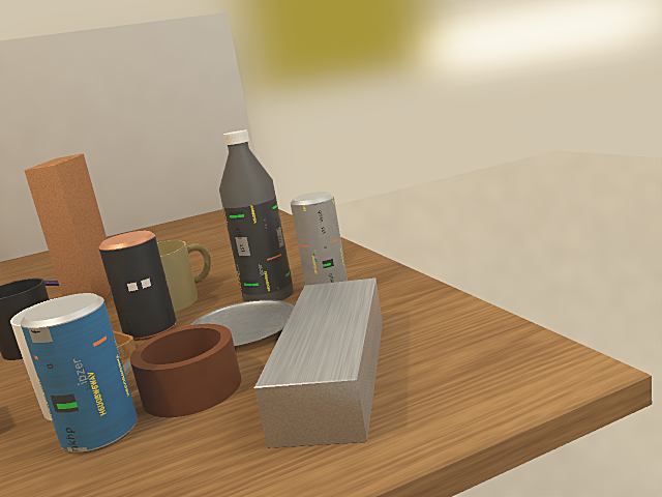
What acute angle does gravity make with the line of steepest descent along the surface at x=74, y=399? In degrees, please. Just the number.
0
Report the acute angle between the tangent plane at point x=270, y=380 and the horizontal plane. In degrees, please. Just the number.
1
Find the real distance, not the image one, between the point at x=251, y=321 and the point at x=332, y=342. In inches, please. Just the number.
9.3
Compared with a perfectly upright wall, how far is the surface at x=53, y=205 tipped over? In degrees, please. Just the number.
0
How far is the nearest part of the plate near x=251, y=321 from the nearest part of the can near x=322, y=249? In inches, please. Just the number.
0.9
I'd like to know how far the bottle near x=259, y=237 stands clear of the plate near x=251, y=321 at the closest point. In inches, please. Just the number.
0.2
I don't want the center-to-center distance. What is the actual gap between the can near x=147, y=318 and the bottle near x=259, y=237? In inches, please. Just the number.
3.5
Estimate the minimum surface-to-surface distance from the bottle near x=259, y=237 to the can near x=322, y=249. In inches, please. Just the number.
1.4
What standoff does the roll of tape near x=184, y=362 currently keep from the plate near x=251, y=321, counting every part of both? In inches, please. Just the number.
0.9
